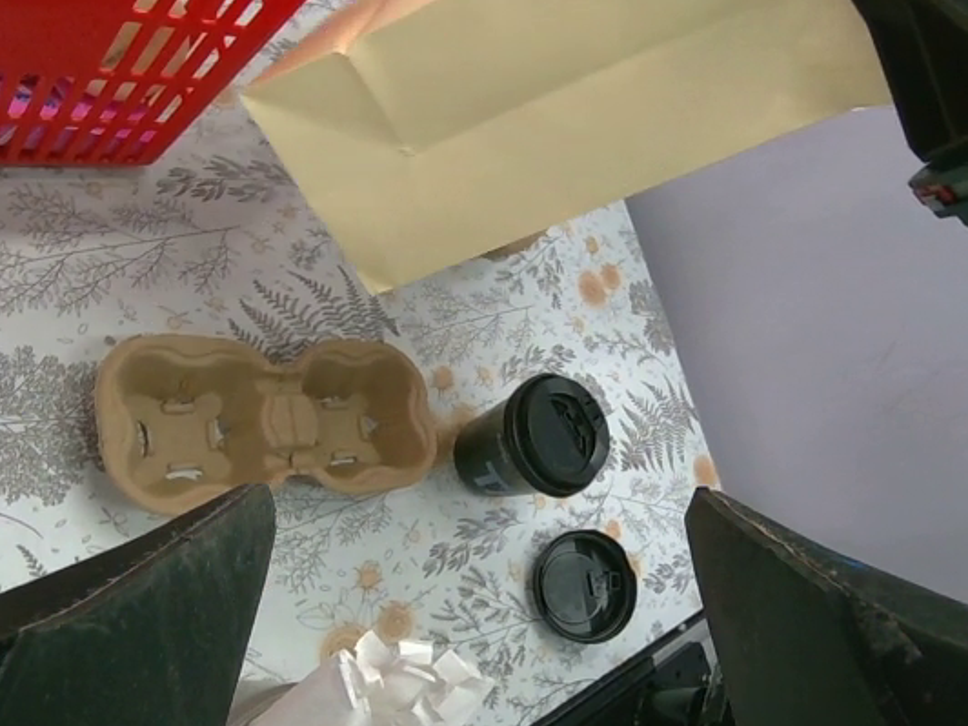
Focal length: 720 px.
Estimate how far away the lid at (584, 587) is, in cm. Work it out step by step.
True size ≈ 9.1 cm
Edge pixels: (584, 532), (584, 643)
Size in the image = 643 - 532 = 111 px
Distance = focal length · true size / size in the image = 720 · 9.1 / 111 = 59.0 cm
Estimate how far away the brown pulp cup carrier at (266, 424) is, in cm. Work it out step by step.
True size ≈ 21.3 cm
Edge pixels: (99, 424), (433, 424)
Size in the image = 433 - 99 = 334 px
Distance = focal length · true size / size in the image = 720 · 21.3 / 334 = 45.9 cm
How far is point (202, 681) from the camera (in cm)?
11.4
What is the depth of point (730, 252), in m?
0.79
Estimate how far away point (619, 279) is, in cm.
77.8
